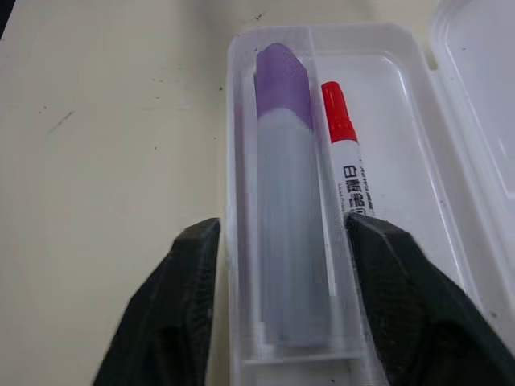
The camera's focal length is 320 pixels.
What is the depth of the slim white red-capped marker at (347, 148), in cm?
12.8
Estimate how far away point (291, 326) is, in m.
0.091
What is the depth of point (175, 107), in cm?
15.0
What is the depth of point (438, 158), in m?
0.136
